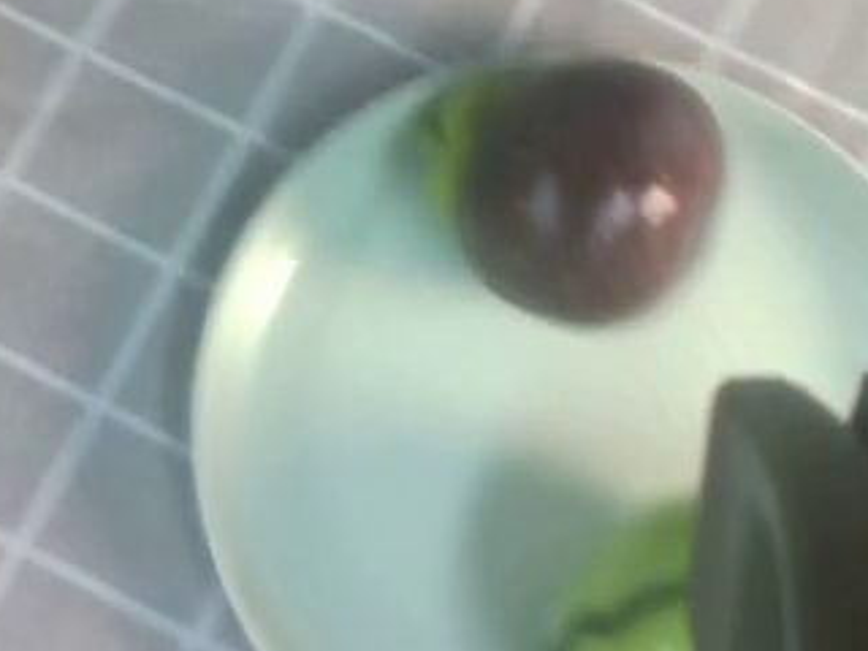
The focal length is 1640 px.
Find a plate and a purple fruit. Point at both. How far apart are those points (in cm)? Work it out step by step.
Plate: pixel (419, 451), depth ≈ 41.0 cm
Purple fruit: pixel (592, 174), depth ≈ 37.3 cm
Gap in the image plane ≈ 7.7 cm
Depth gap = 41.0 − 37.3 = 3.7 cm
Total distance = √(gap in the image plane² + depth gap²) = √(7.7² + 3.7²) = 8.5 cm
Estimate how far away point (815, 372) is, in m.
0.421
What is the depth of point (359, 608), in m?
0.399
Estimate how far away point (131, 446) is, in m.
0.410
